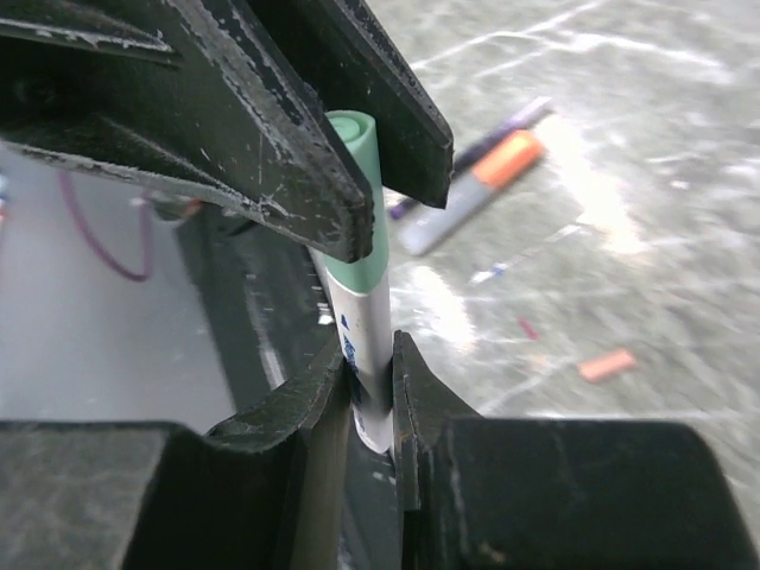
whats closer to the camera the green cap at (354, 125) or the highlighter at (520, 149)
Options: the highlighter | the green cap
the green cap
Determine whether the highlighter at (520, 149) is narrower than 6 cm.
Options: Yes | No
Yes
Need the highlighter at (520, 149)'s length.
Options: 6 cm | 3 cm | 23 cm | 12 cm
12 cm
